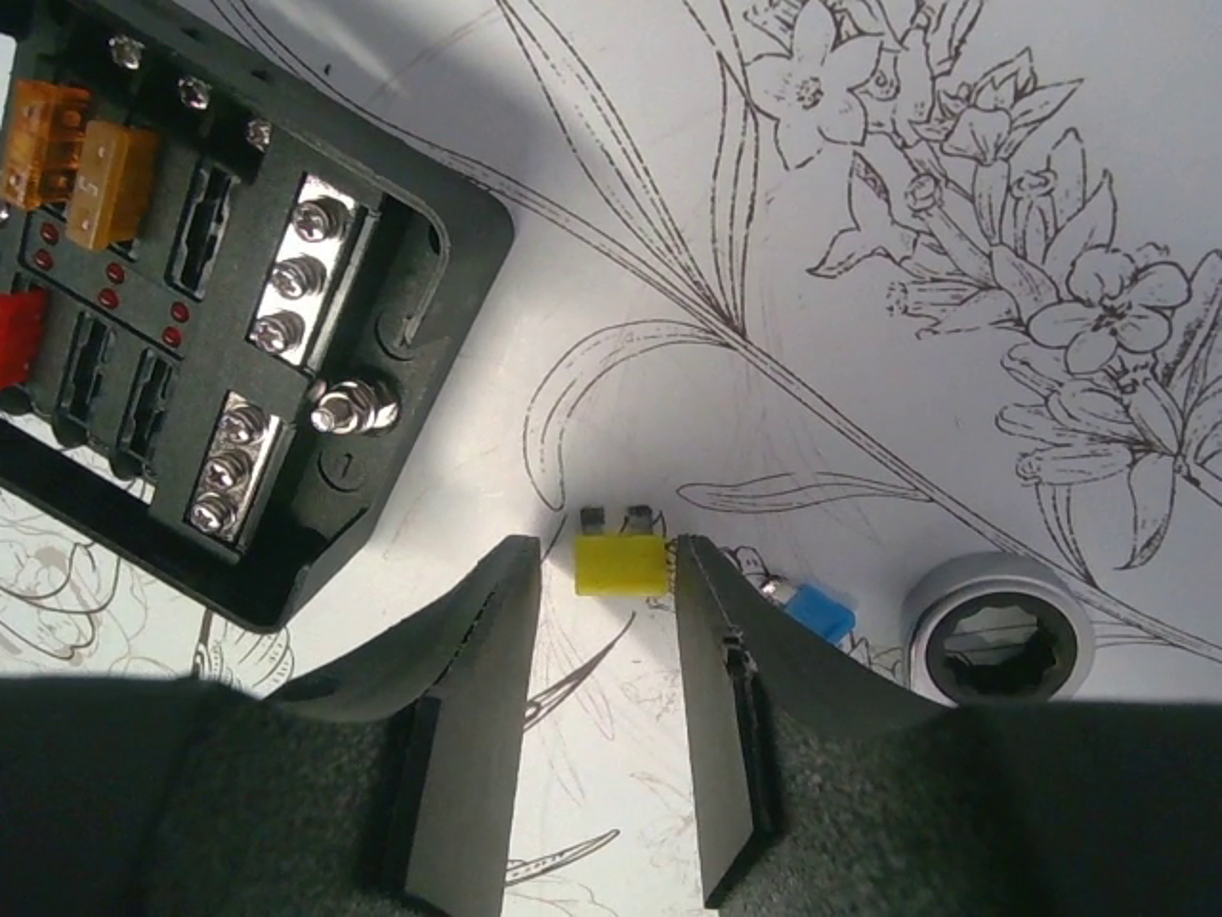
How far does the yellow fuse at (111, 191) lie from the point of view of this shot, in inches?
4.4 inches
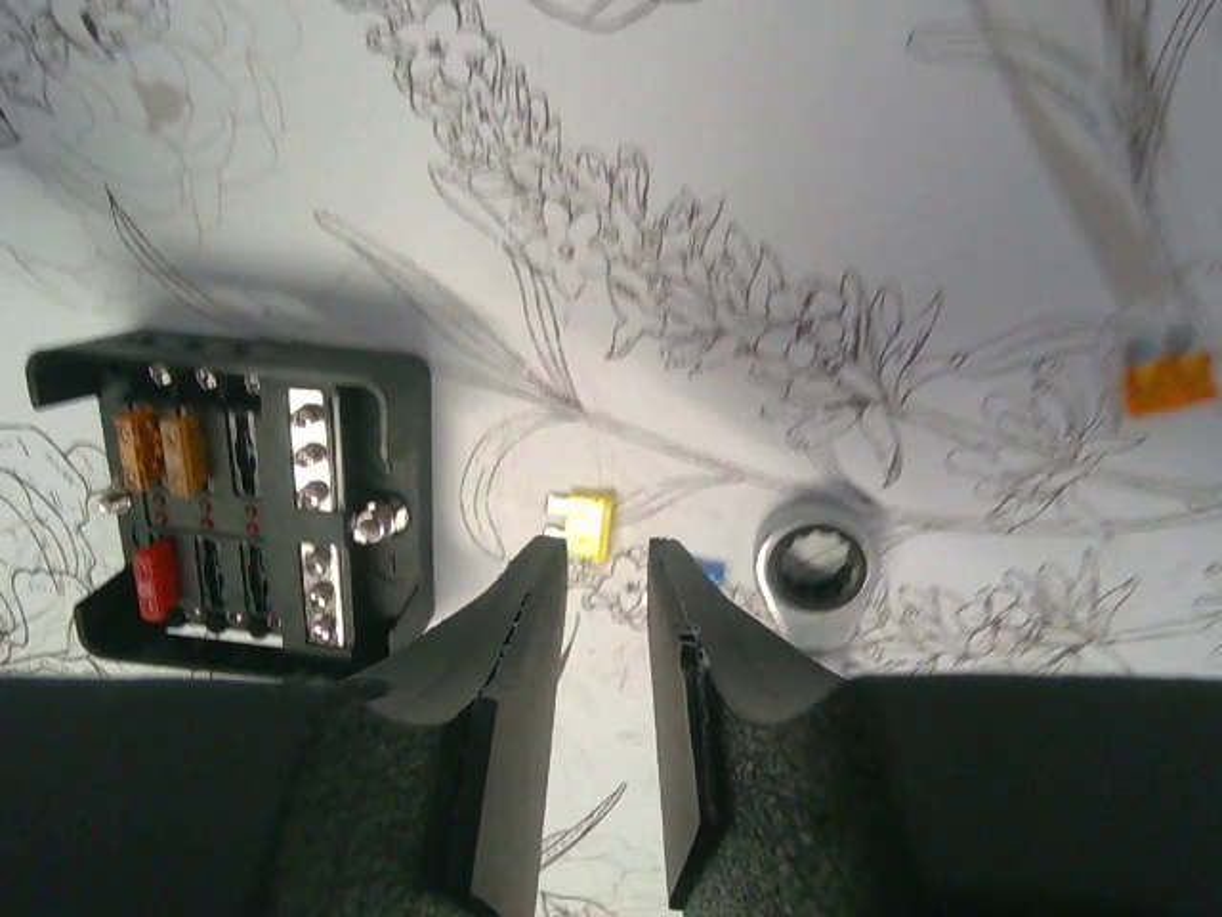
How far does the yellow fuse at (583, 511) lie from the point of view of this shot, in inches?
8.2 inches
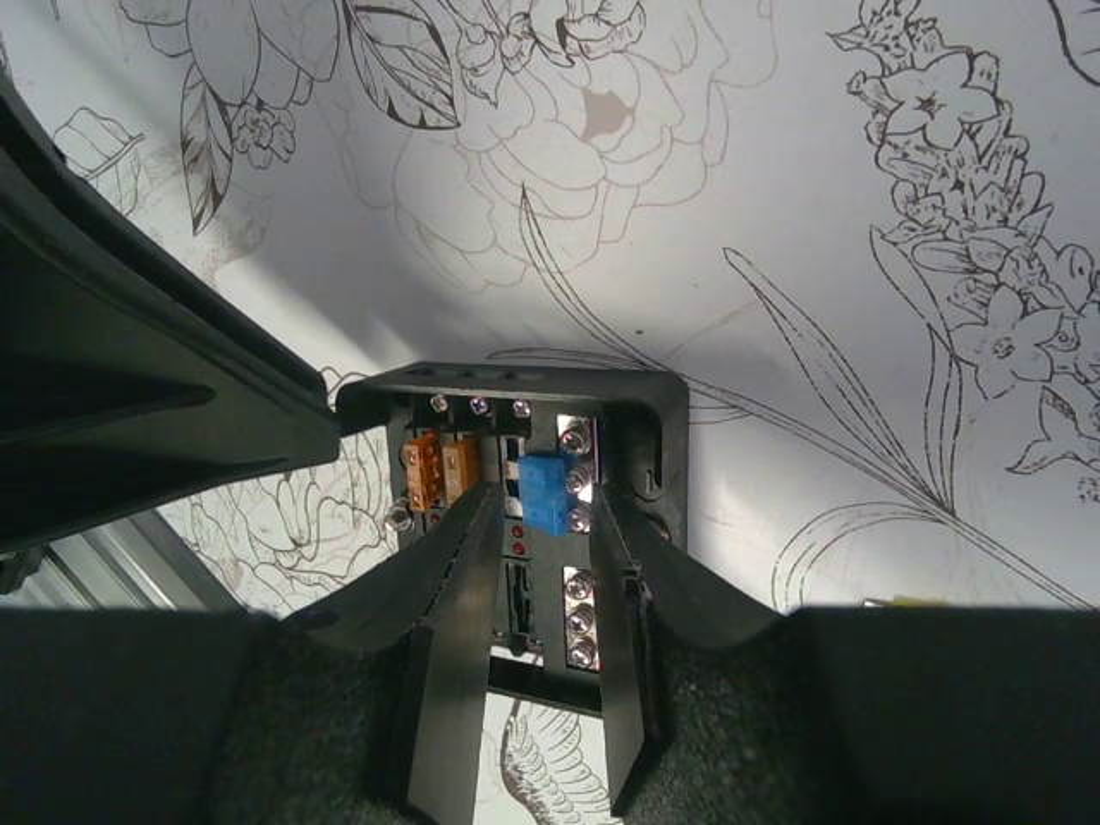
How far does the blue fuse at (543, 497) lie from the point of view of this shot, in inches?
6.5 inches
